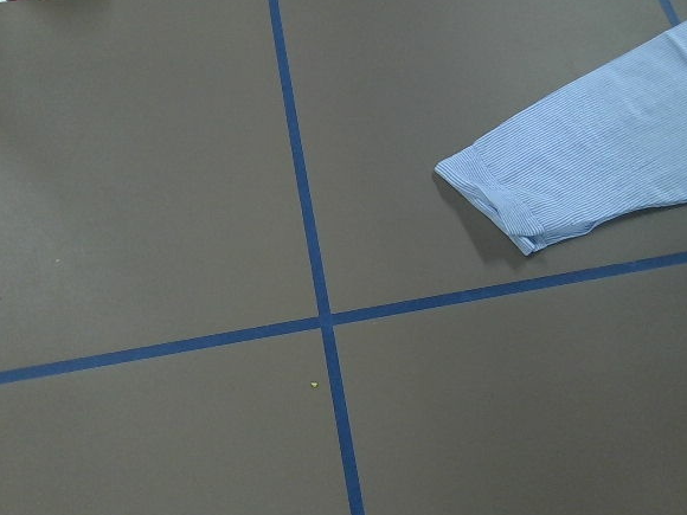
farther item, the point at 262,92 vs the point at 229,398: point at 262,92
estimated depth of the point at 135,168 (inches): 20.0
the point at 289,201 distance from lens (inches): 19.4
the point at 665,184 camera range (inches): 19.3
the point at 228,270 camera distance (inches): 18.5
